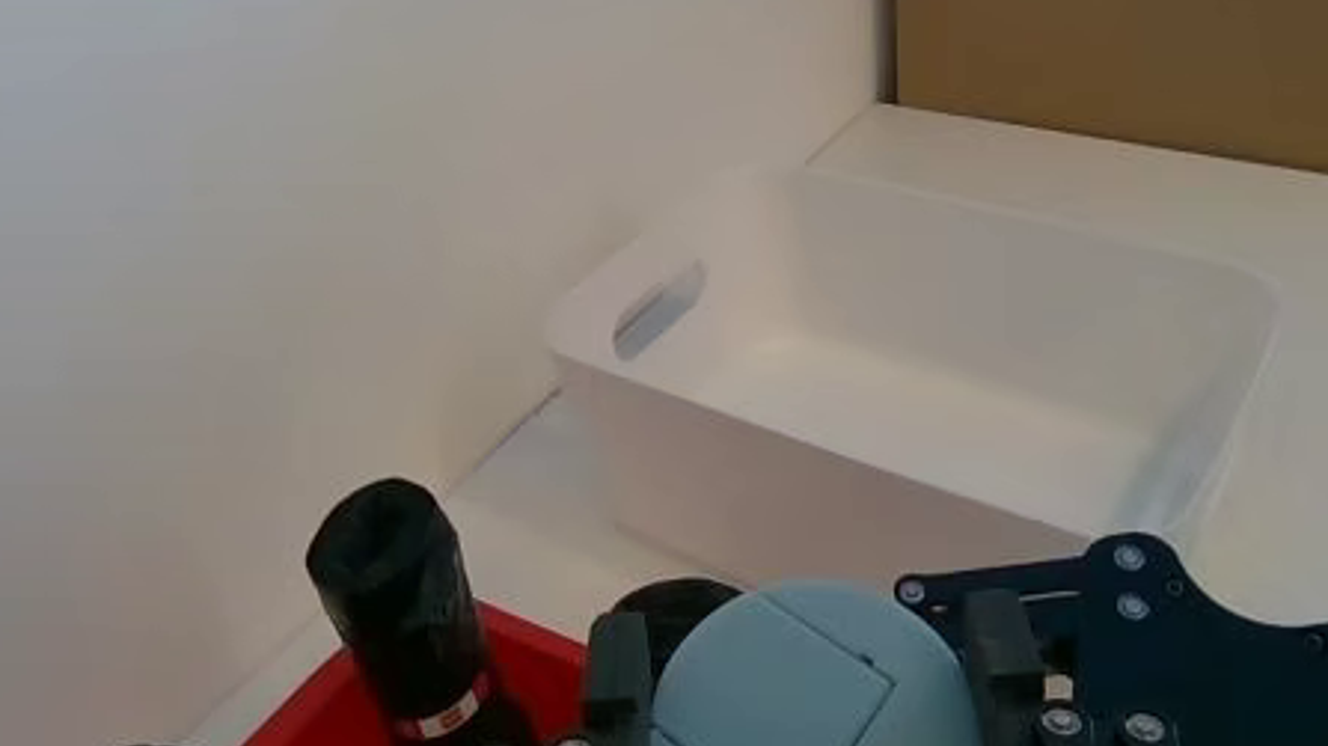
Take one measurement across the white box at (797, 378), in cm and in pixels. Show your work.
Real span ≈ 32.1 cm
Opposite edges: (550, 323), (1217, 472)
Apparent span = √((1217 − 550)² + (472 − 323)²) = 683 px
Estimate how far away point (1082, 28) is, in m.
0.881
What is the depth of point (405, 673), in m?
0.372
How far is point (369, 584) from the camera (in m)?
0.353
